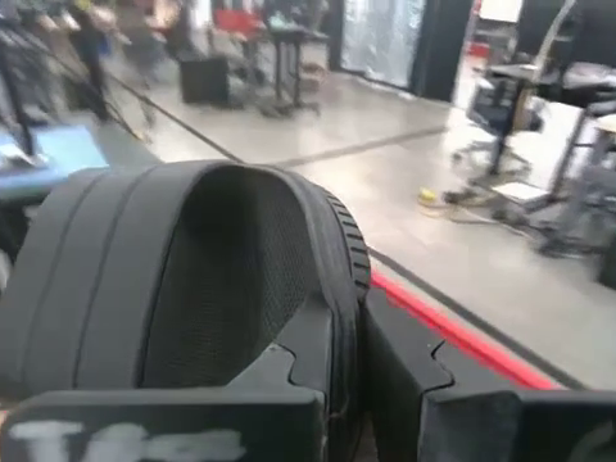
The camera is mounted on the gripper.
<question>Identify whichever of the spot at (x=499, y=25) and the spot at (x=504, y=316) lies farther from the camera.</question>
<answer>The spot at (x=499, y=25), I'd say.</answer>
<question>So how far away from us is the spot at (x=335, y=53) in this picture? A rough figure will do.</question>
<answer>Looks like 6.5 m.</answer>
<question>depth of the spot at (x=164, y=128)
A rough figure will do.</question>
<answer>4.4 m, roughly.</answer>
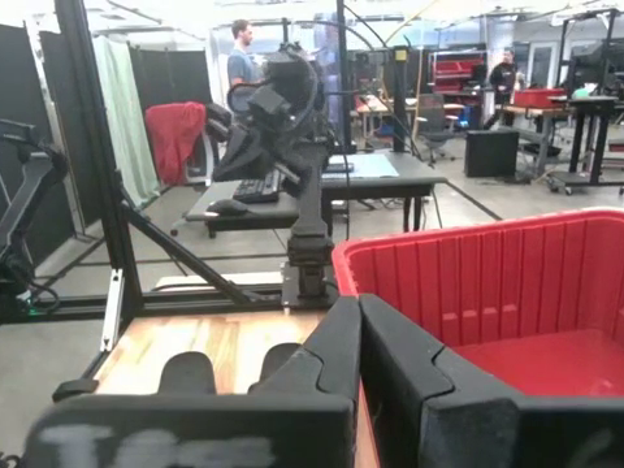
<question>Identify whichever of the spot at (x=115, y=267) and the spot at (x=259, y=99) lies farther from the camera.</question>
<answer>The spot at (x=115, y=267), I'd say.</answer>
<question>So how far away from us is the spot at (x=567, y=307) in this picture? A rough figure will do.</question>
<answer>Looks like 0.7 m.</answer>
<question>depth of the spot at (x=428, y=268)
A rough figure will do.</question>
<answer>0.6 m, roughly.</answer>
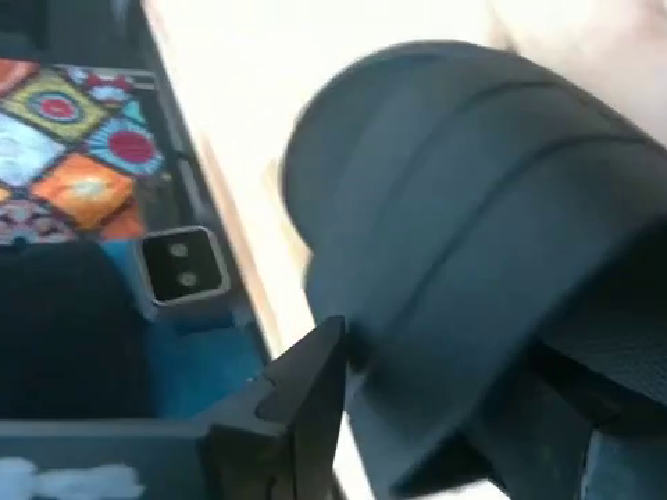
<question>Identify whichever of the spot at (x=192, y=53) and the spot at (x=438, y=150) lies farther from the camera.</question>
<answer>The spot at (x=192, y=53), I'd say.</answer>
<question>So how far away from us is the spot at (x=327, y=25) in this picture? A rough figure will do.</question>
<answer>Looks like 0.2 m.</answer>
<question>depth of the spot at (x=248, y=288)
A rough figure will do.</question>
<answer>0.3 m, roughly.</answer>
